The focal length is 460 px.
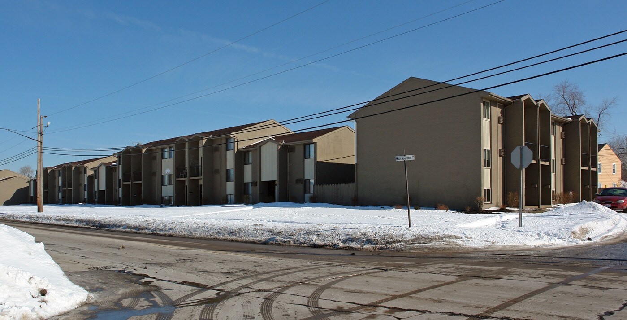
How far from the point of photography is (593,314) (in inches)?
233

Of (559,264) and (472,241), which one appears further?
(472,241)

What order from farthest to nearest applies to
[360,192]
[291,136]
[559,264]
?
[291,136]
[360,192]
[559,264]

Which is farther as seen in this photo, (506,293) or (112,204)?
(112,204)

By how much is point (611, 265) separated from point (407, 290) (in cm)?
528

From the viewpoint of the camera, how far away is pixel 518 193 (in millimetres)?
29906

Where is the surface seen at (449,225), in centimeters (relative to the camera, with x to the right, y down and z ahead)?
(504, 243, 1698)

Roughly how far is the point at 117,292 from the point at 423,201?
24.9m

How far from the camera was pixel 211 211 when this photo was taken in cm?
3231

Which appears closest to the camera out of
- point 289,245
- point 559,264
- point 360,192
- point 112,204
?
point 559,264

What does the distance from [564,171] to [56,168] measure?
74169 millimetres

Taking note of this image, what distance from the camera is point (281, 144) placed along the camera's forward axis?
3978 cm

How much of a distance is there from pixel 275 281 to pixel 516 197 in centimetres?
2507

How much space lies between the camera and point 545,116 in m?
34.0

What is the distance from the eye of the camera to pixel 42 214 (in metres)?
36.9

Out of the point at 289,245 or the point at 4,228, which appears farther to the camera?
the point at 289,245

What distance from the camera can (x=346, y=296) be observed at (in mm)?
7316

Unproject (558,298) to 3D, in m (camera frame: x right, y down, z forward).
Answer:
(3.66, 2.06, 6.82)

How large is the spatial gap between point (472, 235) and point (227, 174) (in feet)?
108

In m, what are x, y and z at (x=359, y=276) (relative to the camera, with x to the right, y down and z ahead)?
(0.91, 2.31, 9.09)

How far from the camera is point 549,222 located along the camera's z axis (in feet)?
57.4

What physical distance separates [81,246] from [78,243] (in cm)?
145

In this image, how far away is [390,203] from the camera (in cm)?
3250
